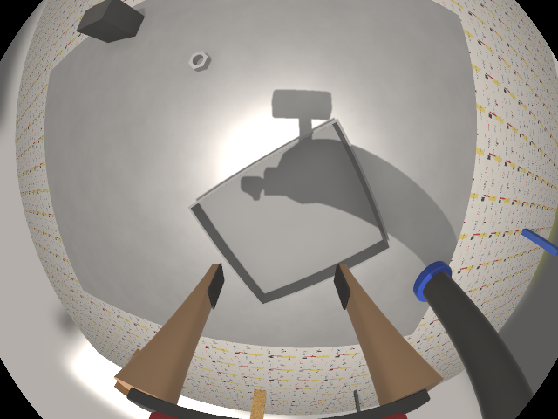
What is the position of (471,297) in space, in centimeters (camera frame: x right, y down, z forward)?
(193.6, 88.2, 115.0)

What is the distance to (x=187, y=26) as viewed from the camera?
18.3 centimetres

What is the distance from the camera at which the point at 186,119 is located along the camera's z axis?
9.15 inches

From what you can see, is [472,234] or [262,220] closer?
[262,220]

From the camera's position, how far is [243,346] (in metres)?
1.390

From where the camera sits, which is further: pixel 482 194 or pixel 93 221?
pixel 482 194

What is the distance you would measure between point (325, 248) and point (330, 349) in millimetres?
1612

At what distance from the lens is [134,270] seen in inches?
12.91

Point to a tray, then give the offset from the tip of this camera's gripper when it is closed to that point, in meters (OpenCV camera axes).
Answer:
[295,216], offset (0.022, -0.033, 0.138)

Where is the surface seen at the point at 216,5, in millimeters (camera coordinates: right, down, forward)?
(-94, -307, 170)

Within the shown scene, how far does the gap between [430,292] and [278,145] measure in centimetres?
35.5

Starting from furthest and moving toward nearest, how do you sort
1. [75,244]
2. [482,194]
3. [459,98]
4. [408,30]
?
[482,194]
[75,244]
[459,98]
[408,30]

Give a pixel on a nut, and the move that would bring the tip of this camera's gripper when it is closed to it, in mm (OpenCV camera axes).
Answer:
(198,58), offset (-111, -252, 72)

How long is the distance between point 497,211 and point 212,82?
198.2cm

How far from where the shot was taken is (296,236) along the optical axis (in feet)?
0.896

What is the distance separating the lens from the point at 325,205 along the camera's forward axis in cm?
25.7

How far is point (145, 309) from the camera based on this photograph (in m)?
0.370

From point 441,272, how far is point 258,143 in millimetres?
383

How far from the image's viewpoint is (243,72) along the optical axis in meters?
0.210
